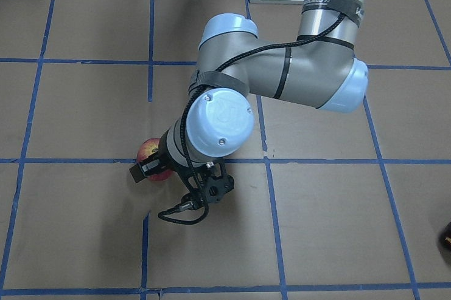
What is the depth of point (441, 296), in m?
0.753
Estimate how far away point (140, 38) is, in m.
1.001
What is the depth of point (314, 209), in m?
0.824
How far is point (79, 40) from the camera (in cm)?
99.5
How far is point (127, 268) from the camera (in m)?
0.748
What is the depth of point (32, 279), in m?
0.735
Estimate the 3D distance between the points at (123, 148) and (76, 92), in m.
0.176
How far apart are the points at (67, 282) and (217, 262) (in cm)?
26.5
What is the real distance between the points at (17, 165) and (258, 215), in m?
0.479
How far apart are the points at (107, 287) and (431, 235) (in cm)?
61.2
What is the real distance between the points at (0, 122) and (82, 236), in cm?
30.2
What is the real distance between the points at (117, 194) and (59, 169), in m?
0.127
